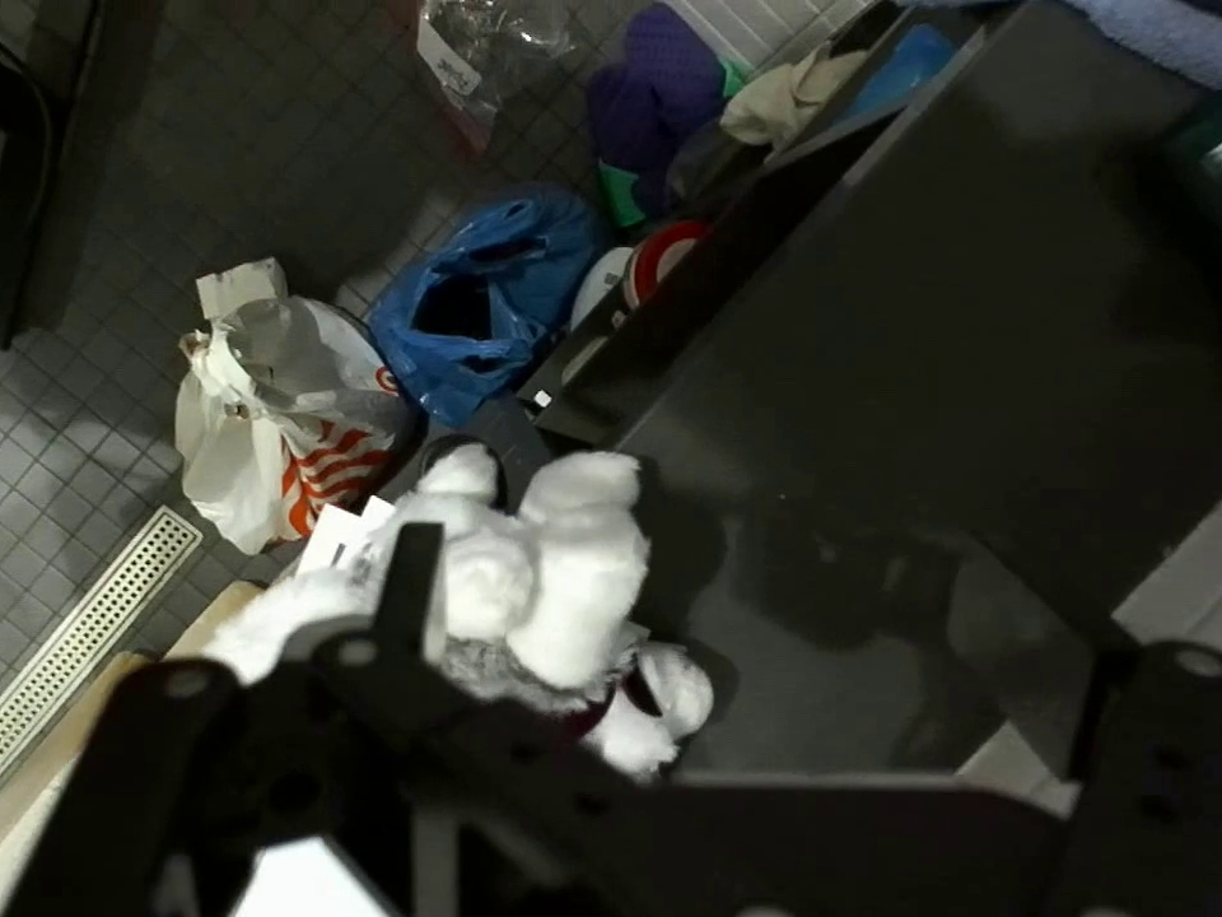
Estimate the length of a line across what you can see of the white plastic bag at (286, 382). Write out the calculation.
True size ≈ 27.7 cm
Opposite edges: (184, 459), (359, 329)
Size in pixels = √((359 - 184)² + (459 - 329)²) = 218 px
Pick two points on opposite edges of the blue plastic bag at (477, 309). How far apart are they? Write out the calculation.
True size ≈ 33.1 cm
Opposite edges: (396, 377), (594, 213)
Size in pixels = √((594 - 396)² + (377 - 213)²) = 257 px
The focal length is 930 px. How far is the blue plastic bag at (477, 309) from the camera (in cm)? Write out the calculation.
Depth = focal length · true size / size in pixels = 930 · 33.1 / 257 = 119.8 cm
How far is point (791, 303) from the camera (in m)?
0.37
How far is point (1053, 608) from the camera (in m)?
0.13
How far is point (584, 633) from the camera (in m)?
0.29
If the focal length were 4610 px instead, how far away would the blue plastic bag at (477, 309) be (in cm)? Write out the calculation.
Depth = focal length · true size / size in pixels = 4610 · 33.1 / 257 = 593.7 cm
